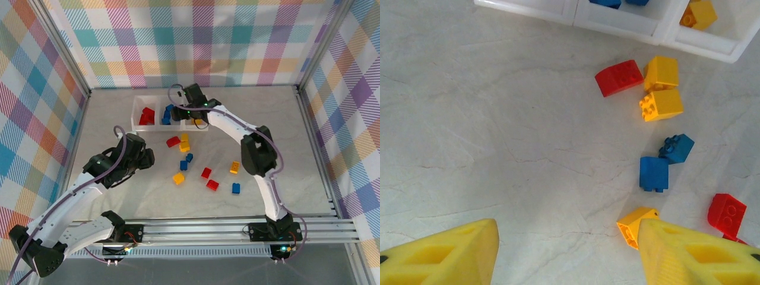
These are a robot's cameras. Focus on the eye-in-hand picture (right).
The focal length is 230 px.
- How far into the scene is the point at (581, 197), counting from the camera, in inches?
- ~11.1 inches
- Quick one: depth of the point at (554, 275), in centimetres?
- ~26.0 centimetres
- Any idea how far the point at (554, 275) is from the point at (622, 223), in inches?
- ~3.8 inches
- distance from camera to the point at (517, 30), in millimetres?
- ~306 millimetres
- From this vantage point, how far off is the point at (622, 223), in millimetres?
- ~274 millimetres
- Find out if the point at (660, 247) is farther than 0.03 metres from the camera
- yep
